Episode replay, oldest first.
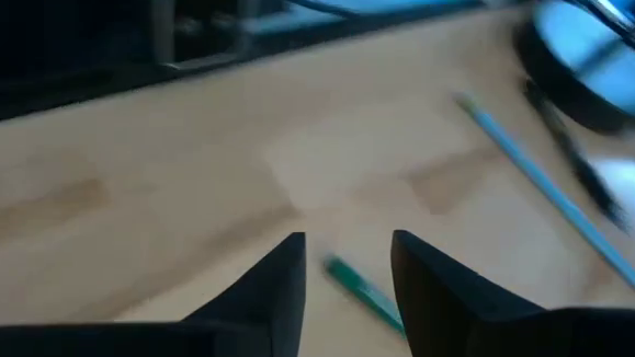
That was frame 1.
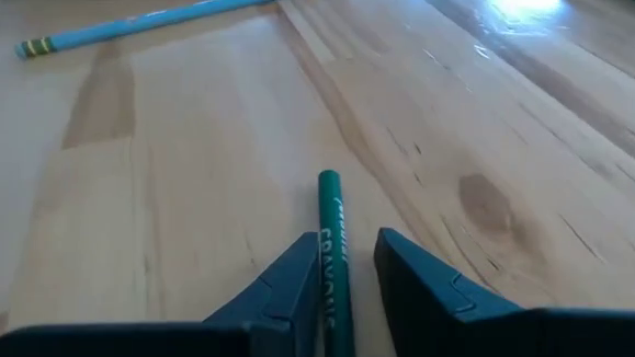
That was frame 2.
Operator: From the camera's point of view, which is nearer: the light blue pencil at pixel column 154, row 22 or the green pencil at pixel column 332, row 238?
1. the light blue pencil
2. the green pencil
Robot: 2
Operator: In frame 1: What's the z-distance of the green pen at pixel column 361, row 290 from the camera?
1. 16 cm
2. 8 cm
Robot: 1
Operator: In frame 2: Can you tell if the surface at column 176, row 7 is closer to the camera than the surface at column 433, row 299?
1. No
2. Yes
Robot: 1
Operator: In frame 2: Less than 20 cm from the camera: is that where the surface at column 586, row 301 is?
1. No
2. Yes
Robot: 2
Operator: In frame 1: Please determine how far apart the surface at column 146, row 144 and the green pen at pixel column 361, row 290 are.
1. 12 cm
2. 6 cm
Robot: 1
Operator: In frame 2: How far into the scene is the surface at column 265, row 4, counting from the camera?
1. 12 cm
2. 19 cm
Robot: 2
